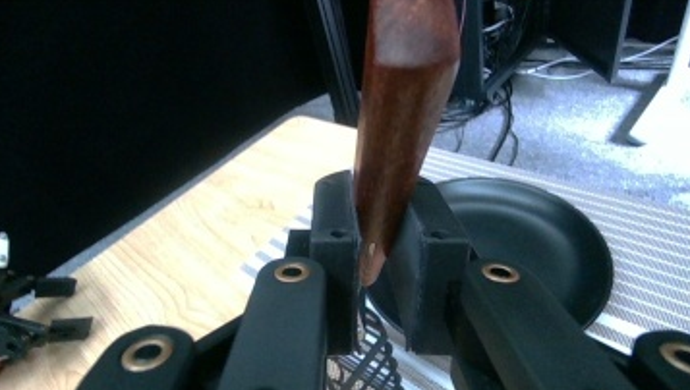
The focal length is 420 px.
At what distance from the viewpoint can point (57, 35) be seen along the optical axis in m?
0.880

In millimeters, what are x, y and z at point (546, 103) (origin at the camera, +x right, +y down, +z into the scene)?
(785, -360, 1662)

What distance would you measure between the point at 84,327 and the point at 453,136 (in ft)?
4.673

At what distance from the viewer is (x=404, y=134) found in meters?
0.067

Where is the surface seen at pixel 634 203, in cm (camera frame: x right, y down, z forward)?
(28.5, 0.8, 42.2)

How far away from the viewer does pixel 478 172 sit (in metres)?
0.509

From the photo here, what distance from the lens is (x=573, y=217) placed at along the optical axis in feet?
1.288

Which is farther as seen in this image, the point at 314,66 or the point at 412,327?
the point at 314,66

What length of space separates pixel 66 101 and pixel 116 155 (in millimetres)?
173

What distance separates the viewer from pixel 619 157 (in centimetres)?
133.3

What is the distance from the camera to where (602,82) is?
5.542 feet

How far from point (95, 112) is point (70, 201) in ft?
0.726

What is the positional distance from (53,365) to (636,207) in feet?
1.998

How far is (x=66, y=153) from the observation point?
95.0cm

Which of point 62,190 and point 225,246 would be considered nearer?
point 225,246

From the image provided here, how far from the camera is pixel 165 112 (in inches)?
44.25

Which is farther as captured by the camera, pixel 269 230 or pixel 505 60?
pixel 505 60

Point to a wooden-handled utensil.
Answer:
[402, 103]
